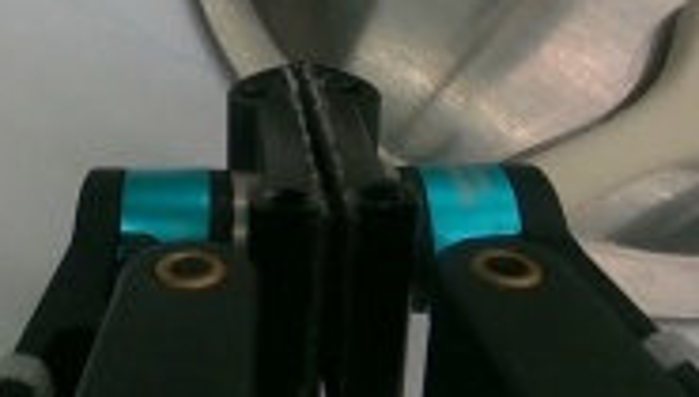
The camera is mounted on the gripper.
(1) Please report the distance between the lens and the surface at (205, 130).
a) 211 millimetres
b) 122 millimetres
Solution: b) 122 millimetres
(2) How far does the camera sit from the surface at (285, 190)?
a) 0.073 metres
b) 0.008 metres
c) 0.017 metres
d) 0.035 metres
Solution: a) 0.073 metres
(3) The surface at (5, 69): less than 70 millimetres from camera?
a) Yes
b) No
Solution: b) No
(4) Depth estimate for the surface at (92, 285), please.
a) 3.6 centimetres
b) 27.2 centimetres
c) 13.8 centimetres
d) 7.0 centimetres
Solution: d) 7.0 centimetres
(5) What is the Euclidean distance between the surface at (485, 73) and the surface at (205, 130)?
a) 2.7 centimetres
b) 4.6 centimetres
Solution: b) 4.6 centimetres
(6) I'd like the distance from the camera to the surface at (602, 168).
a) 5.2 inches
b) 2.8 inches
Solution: a) 5.2 inches
